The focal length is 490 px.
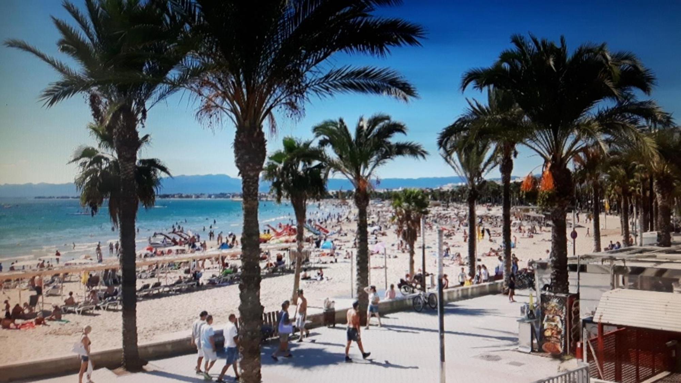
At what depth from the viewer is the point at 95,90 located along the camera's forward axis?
10.5 metres

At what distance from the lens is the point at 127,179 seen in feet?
34.8

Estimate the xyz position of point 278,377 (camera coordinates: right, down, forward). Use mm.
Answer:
(-1223, 3664, 9711)

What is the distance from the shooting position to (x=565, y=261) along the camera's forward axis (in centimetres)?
1137

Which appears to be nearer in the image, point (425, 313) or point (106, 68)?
point (106, 68)

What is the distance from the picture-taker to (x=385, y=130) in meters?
15.5

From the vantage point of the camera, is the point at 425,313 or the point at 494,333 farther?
the point at 425,313

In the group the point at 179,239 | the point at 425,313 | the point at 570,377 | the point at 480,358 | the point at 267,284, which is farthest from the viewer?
the point at 179,239

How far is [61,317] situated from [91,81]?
1459 centimetres

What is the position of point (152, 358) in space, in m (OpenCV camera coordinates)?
(-4.22, 3.75, 11.10)

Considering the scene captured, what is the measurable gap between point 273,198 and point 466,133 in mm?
8820

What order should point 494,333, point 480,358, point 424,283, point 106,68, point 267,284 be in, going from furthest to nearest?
point 267,284 > point 424,283 > point 494,333 > point 480,358 > point 106,68

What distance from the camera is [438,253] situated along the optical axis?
24.9 ft

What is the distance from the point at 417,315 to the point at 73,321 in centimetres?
1276

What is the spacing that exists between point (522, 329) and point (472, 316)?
443 cm

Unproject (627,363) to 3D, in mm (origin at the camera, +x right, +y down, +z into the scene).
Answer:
(4837, 2890, 8312)

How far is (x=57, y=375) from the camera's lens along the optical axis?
9734 mm

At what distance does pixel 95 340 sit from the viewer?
602 inches

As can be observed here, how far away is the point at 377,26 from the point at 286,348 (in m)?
7.57

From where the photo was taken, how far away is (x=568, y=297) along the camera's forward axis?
10.7m

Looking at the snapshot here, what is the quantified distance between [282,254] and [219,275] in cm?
1484

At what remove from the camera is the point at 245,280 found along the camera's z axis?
6.93m

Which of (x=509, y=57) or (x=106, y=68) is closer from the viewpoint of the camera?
(x=106, y=68)
